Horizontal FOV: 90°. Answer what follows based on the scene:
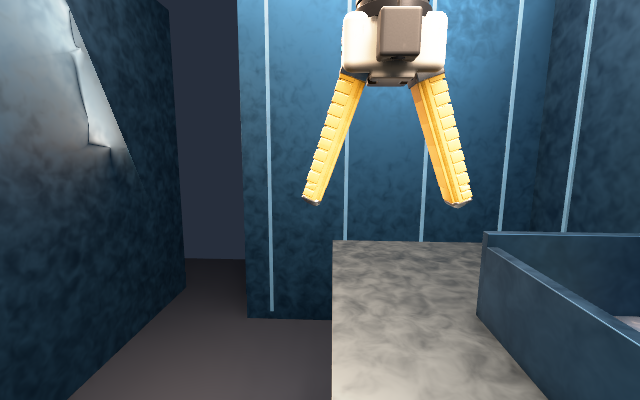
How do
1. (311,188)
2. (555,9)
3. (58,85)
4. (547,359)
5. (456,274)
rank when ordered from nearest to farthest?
(311,188) → (547,359) → (456,274) → (58,85) → (555,9)

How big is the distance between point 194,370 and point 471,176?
1665 mm

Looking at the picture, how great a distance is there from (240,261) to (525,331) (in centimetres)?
254.4

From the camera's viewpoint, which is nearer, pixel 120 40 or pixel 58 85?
pixel 58 85

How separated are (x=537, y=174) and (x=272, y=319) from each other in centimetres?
166.2

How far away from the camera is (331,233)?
1790mm

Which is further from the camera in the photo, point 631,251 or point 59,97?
point 59,97

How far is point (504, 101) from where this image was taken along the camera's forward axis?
1.641 metres

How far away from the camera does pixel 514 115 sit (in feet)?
5.413

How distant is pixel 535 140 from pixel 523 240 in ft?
4.159

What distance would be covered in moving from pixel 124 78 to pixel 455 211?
184.8cm

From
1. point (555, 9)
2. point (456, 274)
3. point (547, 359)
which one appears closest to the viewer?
point (547, 359)

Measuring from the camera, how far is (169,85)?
203.5 centimetres

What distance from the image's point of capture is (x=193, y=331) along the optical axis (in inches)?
69.04

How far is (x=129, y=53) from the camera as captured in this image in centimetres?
163.4

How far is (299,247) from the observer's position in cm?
181.1

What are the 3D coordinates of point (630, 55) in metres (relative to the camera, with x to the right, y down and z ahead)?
(1.126, -0.524, 1.159)

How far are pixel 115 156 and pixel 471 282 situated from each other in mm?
1613

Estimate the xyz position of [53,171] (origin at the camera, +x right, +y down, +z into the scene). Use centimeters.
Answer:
(-100.0, -10.7, 119.9)

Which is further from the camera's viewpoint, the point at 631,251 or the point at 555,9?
the point at 555,9

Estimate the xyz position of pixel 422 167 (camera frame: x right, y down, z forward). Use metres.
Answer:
(0.549, -0.174, 1.711)

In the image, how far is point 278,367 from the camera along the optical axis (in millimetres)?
1470

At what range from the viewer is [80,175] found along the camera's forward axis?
4.354 ft
